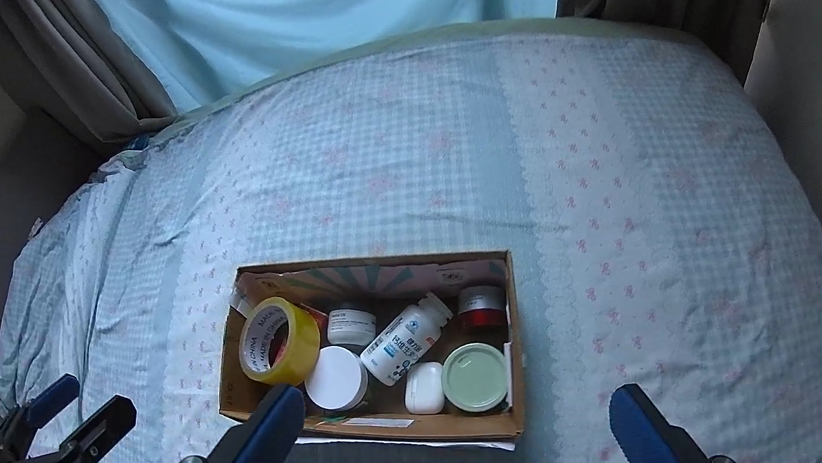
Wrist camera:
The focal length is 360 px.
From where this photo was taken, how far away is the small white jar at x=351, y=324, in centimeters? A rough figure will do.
Looks like 36 centimeters.

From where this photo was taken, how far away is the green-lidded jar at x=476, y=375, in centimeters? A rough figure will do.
Looks like 34 centimeters.

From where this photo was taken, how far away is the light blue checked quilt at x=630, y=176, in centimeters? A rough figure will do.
Looks like 42 centimeters.

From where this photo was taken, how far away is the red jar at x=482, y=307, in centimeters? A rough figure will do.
Looks like 35 centimeters.

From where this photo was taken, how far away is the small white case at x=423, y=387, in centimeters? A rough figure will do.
Looks like 35 centimeters.

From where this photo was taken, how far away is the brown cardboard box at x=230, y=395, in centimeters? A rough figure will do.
Looks like 32 centimeters.

